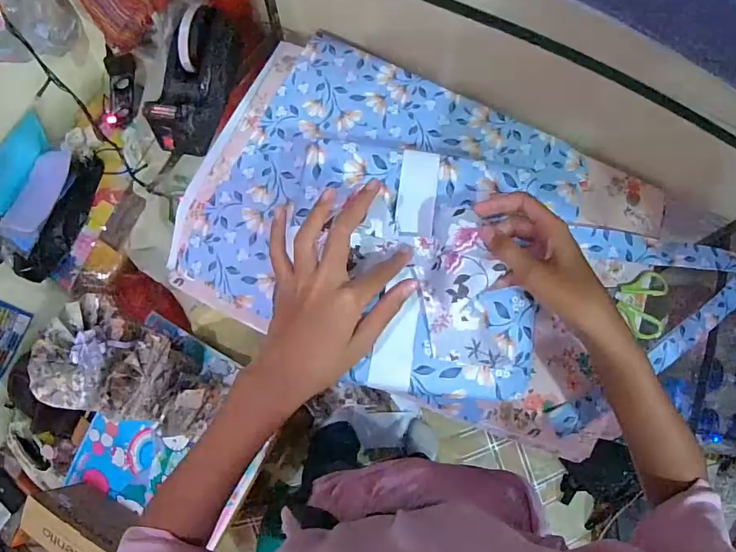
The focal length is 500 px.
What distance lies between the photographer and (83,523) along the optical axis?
695 mm

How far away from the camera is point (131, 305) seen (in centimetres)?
116.3

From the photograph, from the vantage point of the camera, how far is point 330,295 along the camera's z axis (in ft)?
1.127

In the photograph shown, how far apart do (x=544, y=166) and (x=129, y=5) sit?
51.2cm

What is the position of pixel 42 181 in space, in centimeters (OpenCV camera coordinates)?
(-73.5, -18.6, 93.7)

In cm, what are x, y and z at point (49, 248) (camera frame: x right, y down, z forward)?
(-69.2, -3.5, 92.8)

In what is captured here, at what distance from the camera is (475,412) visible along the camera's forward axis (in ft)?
1.635

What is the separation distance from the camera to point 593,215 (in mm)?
513

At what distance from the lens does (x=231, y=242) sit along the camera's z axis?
0.518 metres

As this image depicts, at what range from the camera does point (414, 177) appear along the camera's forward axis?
0.433 m

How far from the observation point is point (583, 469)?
140.1 cm

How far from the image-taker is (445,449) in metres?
1.417

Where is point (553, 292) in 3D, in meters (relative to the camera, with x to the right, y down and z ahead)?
(0.133, 0.015, 0.343)
